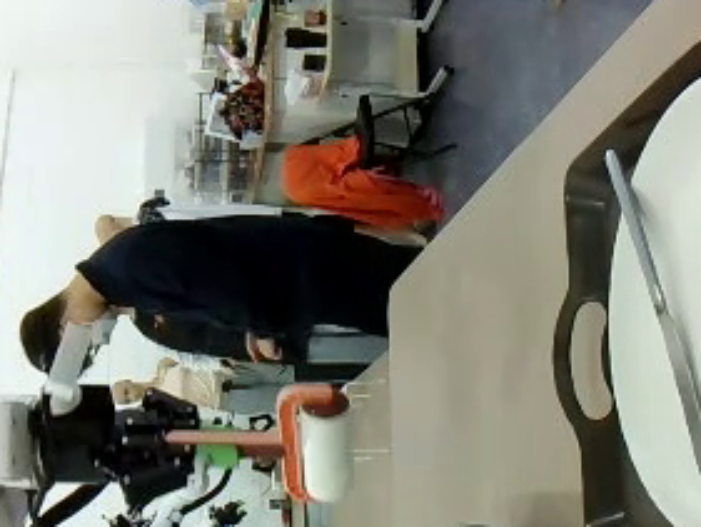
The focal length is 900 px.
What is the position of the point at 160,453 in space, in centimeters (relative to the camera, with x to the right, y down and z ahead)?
(-16.9, 16.3, 77.4)

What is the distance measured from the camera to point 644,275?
1.737 ft

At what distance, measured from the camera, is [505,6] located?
3323 millimetres

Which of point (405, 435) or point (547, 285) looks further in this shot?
point (405, 435)

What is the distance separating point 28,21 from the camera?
13.673 feet

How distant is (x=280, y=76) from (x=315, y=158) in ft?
1.634

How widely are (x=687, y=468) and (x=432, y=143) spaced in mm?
3752

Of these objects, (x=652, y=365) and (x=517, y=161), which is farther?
(x=517, y=161)

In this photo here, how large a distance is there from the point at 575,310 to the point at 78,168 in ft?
13.387

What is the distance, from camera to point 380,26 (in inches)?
160.15

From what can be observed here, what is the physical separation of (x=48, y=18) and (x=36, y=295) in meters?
1.350

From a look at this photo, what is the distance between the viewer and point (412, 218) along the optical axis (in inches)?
162.88

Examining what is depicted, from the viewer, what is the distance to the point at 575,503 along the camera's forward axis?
2.238 ft

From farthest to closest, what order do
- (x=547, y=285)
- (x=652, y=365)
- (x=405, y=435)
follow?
(x=405, y=435), (x=547, y=285), (x=652, y=365)

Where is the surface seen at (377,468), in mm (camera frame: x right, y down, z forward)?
(66, 510, 2221)

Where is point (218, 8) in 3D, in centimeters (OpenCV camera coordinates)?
(-63.9, -122.2, 420.0)

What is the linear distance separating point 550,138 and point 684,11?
0.779 ft

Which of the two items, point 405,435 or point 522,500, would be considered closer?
point 522,500

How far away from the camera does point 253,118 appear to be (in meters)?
4.242

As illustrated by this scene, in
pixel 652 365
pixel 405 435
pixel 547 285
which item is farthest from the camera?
pixel 405 435

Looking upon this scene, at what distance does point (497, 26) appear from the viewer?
338.7 cm

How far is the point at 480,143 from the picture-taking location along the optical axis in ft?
11.569

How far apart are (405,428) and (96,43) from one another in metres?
3.669
